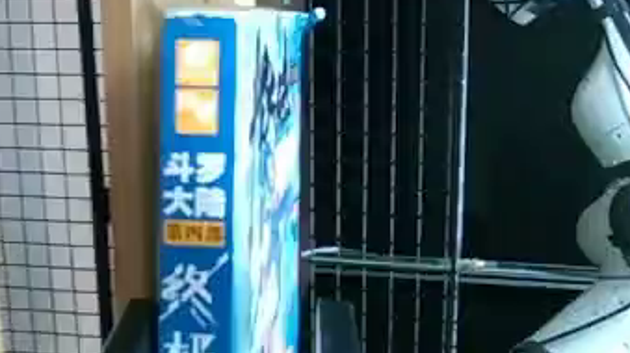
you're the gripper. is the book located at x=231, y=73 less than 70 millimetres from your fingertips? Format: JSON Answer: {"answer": true}
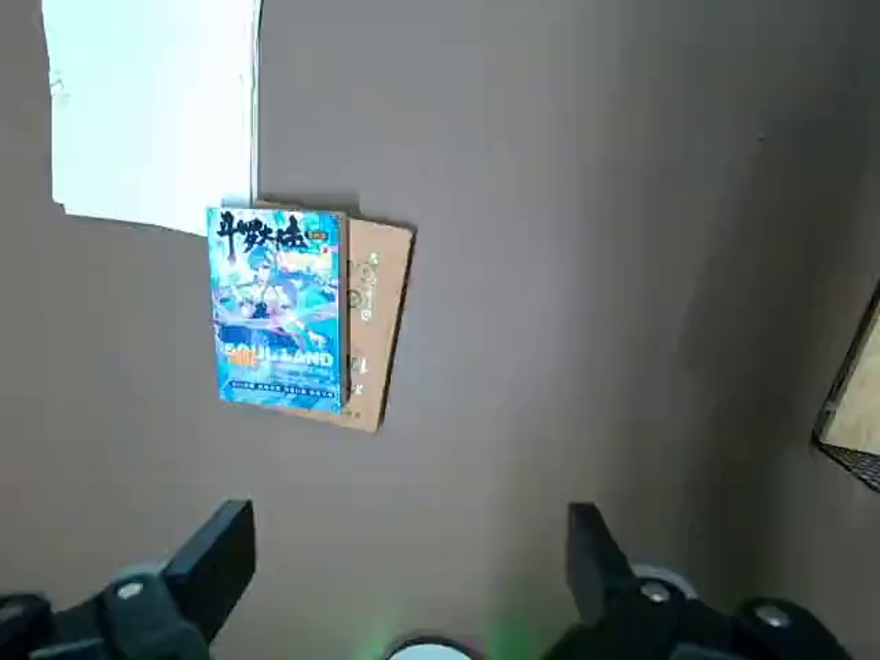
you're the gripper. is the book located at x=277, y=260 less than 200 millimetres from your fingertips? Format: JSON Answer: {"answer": false}
